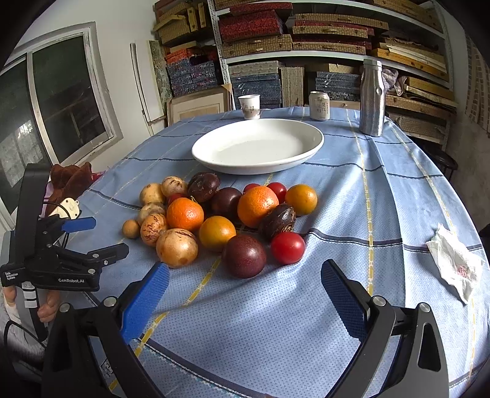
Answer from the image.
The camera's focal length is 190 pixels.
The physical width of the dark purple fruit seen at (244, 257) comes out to 1.4 inches.
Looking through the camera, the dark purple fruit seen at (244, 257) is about 6.0 inches away.
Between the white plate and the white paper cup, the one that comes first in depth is the white plate.
